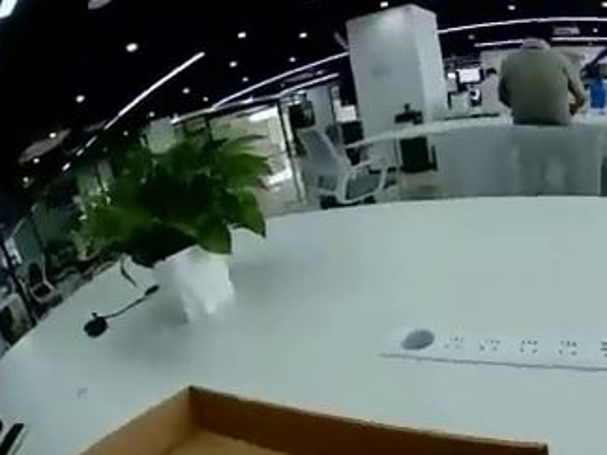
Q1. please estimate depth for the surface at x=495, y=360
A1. About 34.8 cm

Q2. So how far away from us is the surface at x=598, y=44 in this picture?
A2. About 429.2 cm

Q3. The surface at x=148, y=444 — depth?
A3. About 28.7 cm

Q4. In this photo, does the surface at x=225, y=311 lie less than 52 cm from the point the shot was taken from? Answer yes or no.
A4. No

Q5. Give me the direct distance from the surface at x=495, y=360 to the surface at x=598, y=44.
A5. About 633.0 cm

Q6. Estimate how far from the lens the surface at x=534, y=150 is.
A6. About 97.5 cm

